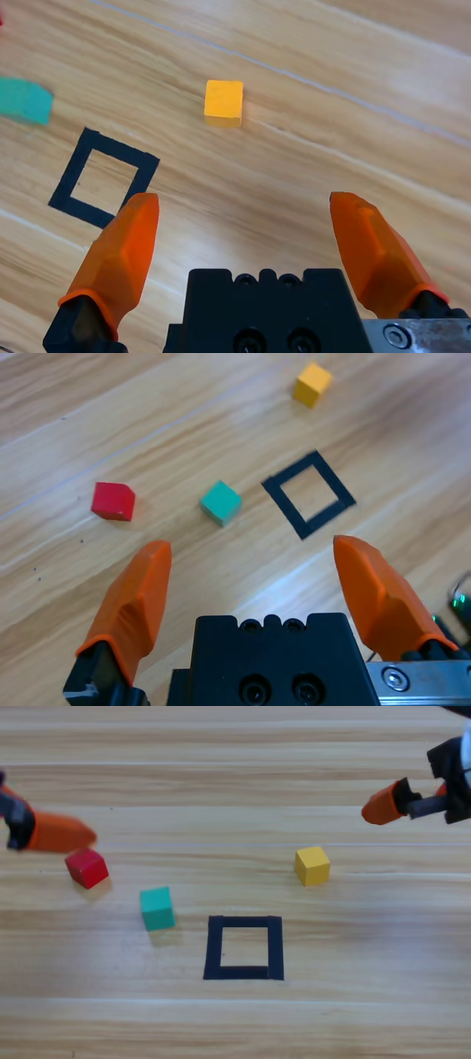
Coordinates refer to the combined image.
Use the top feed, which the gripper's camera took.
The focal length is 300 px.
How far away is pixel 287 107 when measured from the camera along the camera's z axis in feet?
1.183

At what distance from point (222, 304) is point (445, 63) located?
416mm

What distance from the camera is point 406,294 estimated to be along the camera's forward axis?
0.093 meters

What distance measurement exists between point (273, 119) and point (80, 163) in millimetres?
237

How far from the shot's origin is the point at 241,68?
36.9cm

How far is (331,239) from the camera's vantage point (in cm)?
33.9

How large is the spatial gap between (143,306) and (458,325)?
1.065 ft

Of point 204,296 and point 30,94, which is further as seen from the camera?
point 30,94

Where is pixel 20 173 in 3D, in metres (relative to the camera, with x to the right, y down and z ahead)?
(-0.262, -0.004, 0.361)

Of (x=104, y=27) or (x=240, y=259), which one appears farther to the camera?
(x=104, y=27)

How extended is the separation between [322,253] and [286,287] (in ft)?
0.915

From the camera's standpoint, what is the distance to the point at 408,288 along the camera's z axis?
9.3cm

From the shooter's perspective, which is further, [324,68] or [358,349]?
[324,68]

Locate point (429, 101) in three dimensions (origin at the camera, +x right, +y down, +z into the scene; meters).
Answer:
(0.227, -0.087, 0.355)

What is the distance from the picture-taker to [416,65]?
1.187ft

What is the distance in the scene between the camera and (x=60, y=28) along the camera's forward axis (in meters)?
0.385

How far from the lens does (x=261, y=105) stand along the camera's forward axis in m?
0.362
